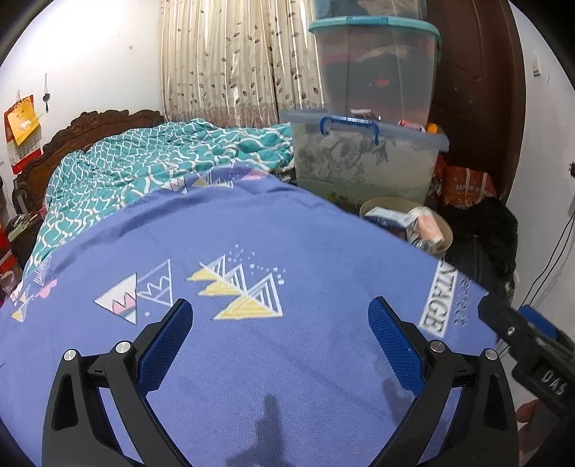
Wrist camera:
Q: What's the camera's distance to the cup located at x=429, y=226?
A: approx. 38.0 cm
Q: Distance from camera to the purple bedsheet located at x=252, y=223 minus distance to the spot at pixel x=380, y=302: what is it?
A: approx. 29.0 cm
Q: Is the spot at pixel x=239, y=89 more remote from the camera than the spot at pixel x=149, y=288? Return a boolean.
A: true
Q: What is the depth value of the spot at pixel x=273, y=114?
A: approx. 127.5 cm
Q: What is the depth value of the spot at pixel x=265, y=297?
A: approx. 25.5 cm
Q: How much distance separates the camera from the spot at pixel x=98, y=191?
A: approx. 77.3 cm
